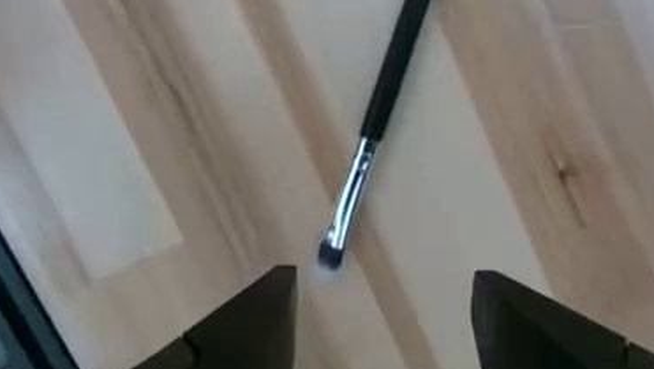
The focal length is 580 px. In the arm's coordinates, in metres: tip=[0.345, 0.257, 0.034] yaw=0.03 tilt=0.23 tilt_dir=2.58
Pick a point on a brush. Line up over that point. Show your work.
Brush: at (397, 67)
Going straight down, the gripper lands at: (407, 226)
Gap right in the image ≈ -0.004 m
Gap up in the image ≈ 0.041 m
Image right, in the arm's axes = (cos(yaw), sin(yaw)) = (cos(0.03), sin(0.03)) = (1.000, 0.030)
Image up, in the arm's axes = (-sin(yaw), cos(yaw)) = (-0.030, 1.000)
Move = gap right · image right + gap up · image up = -0.004 · (1.000, 0.030) + 0.041 · (-0.030, 1.000) = (-0.005, 0.041) m
Goal = tip + move = (0.345, 0.257) + (-0.005, 0.041) = (0.340, 0.298) m
Distance to move = √((-0.005)² + 0.041²) = 0.041 m
Lined up to begin with (within 0.02 m)? 0.041 ≥ 0.02, so no
